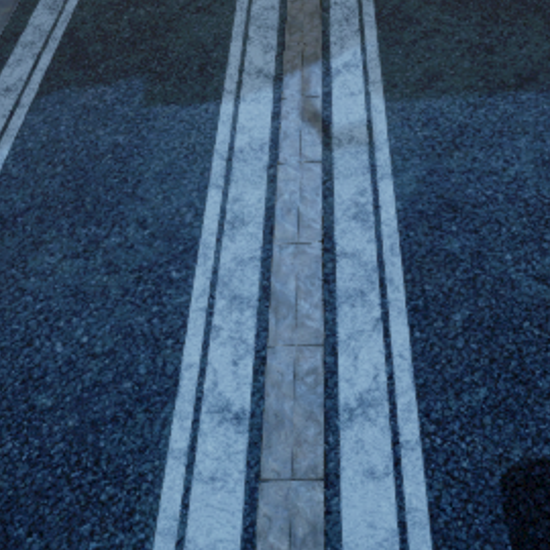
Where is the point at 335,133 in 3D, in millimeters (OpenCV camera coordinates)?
(789, -1869, 8242)

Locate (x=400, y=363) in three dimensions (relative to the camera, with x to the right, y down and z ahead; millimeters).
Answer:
(1203, 794, 6311)

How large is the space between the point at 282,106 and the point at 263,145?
28.4 inches

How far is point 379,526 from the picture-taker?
5571 millimetres

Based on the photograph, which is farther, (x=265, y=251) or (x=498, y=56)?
(x=498, y=56)

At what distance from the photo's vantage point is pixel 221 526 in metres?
5.77

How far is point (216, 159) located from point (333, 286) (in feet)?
7.99

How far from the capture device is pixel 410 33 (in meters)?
9.20

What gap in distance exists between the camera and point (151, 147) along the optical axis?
8.50m

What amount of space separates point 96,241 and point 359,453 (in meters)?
3.84

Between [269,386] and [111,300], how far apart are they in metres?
2.05

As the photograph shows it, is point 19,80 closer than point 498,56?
No

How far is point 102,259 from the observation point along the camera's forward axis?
24.7 ft

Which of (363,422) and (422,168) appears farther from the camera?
(422,168)

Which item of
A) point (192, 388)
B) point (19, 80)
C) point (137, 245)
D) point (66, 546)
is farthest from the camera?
point (19, 80)

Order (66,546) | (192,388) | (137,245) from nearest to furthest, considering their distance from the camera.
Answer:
1. (66,546)
2. (192,388)
3. (137,245)

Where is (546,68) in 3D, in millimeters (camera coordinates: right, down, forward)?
(3735, -2847, 8376)

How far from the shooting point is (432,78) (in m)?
8.56

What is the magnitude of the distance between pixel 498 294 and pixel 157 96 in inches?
213

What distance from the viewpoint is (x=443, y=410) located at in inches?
236

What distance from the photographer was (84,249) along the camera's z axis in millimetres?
7664

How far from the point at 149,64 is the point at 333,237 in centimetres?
437

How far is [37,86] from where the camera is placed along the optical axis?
9.60 metres
